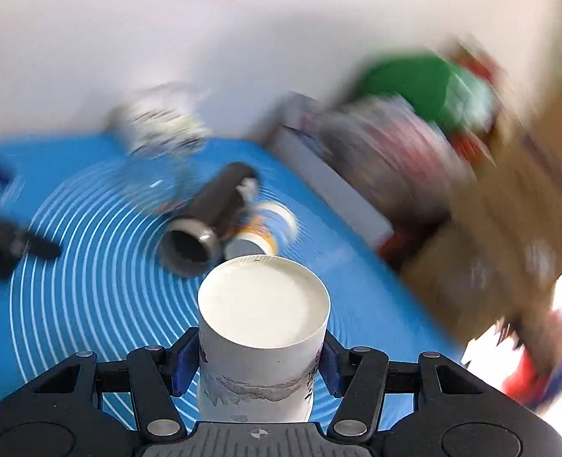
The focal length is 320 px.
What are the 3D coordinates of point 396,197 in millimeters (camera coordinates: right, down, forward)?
(245, -69, 639)

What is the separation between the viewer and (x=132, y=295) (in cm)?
24.9

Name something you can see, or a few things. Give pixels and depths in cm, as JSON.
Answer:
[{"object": "cup", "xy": [261, 338], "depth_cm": 9.3}]

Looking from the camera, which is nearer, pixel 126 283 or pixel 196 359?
pixel 196 359

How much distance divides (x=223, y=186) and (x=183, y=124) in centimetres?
16.3

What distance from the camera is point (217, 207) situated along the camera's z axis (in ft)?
1.05

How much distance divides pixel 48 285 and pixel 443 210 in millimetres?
747

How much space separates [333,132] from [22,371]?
0.70 m

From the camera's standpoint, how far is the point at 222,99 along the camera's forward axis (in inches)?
22.39

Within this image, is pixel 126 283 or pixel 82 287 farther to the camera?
pixel 126 283

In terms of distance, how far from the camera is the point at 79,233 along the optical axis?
10.33 inches

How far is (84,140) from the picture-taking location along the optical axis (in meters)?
0.37

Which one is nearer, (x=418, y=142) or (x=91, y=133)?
(x=91, y=133)

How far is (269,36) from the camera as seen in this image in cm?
51.8

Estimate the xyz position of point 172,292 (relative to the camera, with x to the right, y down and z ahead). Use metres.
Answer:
(-0.101, 0.058, 0.277)

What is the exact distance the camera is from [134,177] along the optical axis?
36.0 cm

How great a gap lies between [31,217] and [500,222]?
25.78 inches

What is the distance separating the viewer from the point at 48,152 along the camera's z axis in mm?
317
